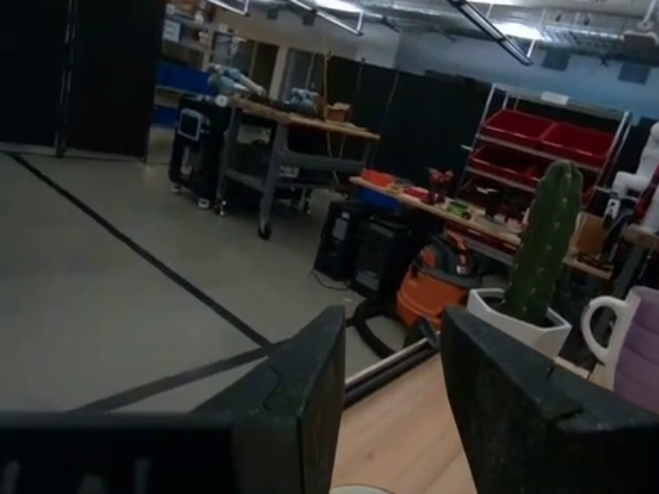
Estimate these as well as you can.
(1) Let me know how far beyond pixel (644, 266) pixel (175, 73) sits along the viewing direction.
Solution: 3.10m
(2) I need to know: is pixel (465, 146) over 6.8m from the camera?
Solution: no
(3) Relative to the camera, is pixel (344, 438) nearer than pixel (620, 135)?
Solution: yes
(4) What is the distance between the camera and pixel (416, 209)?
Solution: 3.14m
